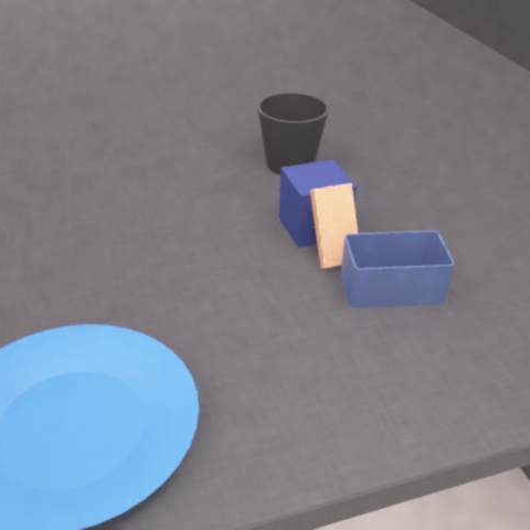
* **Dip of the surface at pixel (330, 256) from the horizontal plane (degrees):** 60°
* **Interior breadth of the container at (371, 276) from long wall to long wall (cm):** 5.3 centimetres
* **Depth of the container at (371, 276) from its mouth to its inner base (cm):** 4.5 centimetres
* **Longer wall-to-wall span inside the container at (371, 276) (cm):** 9.0 centimetres
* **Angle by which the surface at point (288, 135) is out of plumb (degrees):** 9°
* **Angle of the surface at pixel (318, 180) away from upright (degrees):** 90°
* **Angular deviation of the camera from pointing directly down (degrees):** 52°
